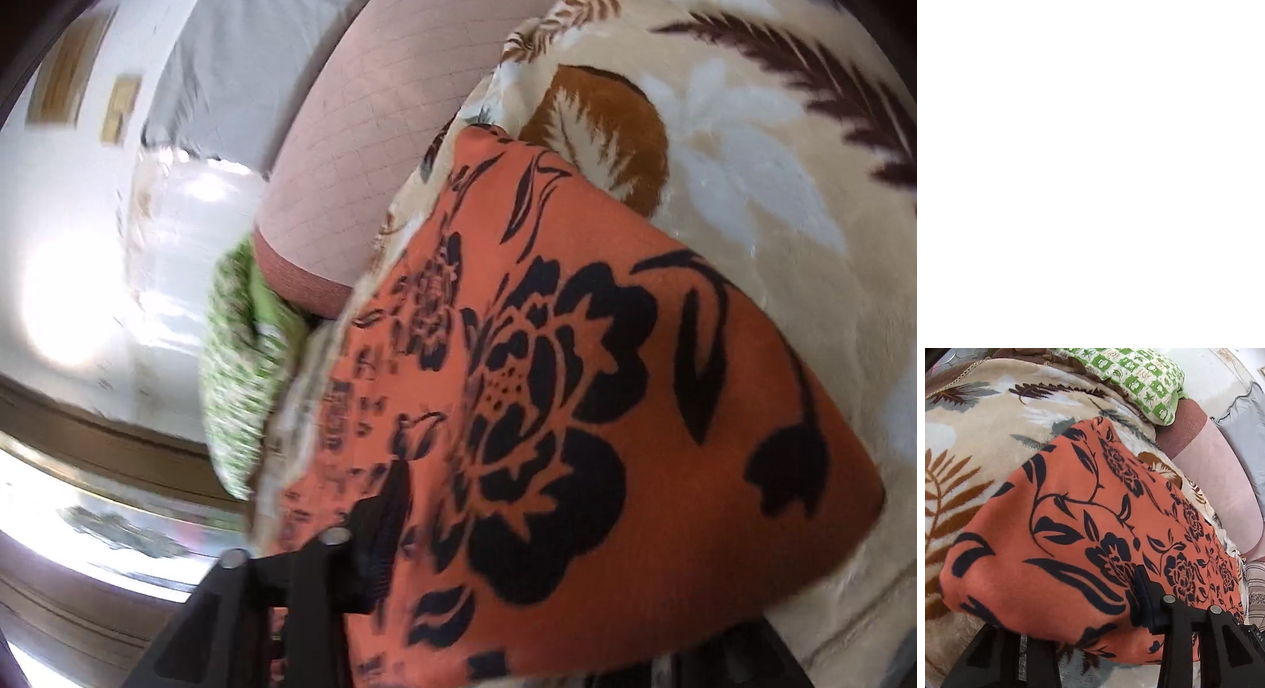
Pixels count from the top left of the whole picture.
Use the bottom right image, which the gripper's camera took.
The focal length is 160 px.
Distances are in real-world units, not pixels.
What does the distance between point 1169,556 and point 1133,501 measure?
0.237ft

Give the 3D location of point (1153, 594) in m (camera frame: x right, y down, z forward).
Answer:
(0.032, 0.042, 0.078)

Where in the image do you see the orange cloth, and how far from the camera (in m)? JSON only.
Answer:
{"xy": [1082, 526], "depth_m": 0.104}

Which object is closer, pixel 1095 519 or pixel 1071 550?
pixel 1071 550

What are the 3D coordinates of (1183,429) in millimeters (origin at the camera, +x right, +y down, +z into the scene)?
(247, -263, 363)

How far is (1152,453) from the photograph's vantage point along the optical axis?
306 millimetres

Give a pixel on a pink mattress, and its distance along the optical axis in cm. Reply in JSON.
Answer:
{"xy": [1224, 478], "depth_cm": 39.0}

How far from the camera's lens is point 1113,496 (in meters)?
0.14

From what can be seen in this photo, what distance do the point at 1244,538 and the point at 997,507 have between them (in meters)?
0.80

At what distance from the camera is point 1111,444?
183mm

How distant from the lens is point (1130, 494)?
0.15 meters

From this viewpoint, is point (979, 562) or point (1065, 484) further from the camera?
point (1065, 484)

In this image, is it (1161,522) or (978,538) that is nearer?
(978,538)

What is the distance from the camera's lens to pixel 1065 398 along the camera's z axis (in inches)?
8.66

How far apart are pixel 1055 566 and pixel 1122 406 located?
35.3 cm

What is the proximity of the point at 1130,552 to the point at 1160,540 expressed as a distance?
0.05 m

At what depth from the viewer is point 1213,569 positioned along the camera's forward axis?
219 millimetres

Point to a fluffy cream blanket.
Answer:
(978, 452)

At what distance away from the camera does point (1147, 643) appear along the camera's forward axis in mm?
77

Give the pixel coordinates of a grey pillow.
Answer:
[1258, 442]

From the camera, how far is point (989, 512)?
7.0cm
